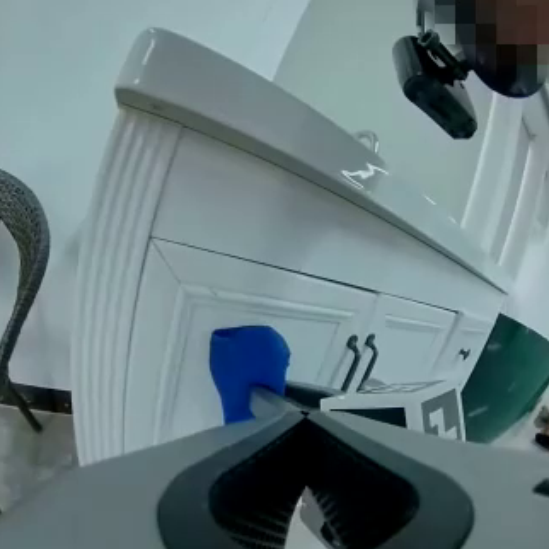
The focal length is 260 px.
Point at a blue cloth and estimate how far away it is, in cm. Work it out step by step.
Location: (248, 358)
Edge pixels: (213, 378), (287, 366)
Apparent size = √((287 − 213)² + (378 − 366)²) = 75 px
Physical size ≈ 8.0 cm
Distance from the camera = focal length × physical size / apparent size = 260 × 8.0 / 75 = 27.7 cm
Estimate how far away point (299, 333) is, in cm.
30.4
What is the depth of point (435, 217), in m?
0.331
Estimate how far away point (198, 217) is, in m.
0.201
